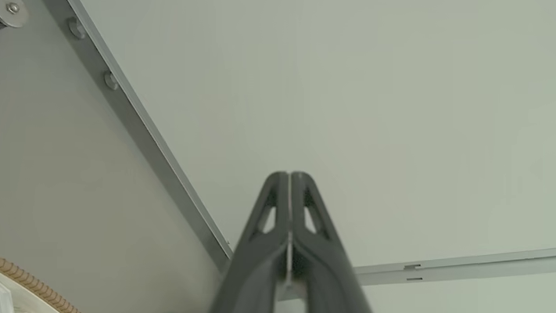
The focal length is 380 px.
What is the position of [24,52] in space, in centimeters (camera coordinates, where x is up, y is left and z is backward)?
(15.6, 38.0, -56.3)

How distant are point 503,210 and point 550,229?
106 mm

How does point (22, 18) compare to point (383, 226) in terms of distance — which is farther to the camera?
point (383, 226)

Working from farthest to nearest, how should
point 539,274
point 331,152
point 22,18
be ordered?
point 539,274 > point 331,152 > point 22,18

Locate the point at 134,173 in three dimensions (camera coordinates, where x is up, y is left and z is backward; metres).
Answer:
(-0.032, 0.278, -0.741)

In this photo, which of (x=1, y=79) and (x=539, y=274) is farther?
(x=539, y=274)

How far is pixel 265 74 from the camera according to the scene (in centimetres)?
61.1

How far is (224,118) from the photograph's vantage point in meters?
0.673

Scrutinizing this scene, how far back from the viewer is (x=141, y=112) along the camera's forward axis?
0.692 m

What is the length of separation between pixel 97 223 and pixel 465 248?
0.704m

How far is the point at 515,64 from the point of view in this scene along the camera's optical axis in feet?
1.748

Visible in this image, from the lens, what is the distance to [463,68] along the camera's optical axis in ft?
1.808

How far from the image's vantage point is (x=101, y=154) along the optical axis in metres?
0.669

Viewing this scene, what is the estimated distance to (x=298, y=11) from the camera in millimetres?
545

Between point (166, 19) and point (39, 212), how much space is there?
0.339 meters

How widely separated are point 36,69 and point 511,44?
694mm

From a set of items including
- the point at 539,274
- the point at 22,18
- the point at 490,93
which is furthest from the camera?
the point at 539,274

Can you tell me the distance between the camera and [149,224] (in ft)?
2.460

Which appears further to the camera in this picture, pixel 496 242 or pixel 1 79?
pixel 496 242

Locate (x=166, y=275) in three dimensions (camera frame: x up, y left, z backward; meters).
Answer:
(-0.242, 0.225, -0.764)

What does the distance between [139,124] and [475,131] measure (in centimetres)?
62.6

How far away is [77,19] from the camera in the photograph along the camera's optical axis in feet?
2.203

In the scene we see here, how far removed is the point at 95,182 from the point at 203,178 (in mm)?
203
